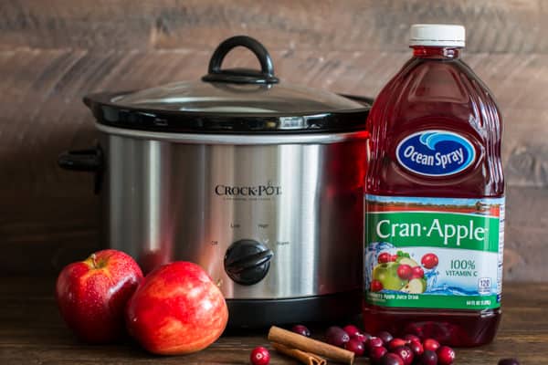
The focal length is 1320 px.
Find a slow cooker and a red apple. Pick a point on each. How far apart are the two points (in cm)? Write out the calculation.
Slow cooker: pixel (237, 186), depth ≈ 111.2 cm
Red apple: pixel (176, 310), depth ≈ 107.0 cm
Difference in the image plane ≈ 11.2 cm
Depth difference = 111.2 − 107.0 = 4.2 cm
Total distance = √(difference in the image plane² + depth difference²) = √(11.2² + 4.2²) = 12.0 cm
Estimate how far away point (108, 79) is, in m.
1.358
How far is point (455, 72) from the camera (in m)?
1.123
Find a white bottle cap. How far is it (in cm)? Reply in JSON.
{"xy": [437, 35], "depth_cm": 110.1}
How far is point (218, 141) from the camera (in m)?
1.103
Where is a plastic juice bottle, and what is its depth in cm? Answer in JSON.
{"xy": [435, 197], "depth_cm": 110.3}
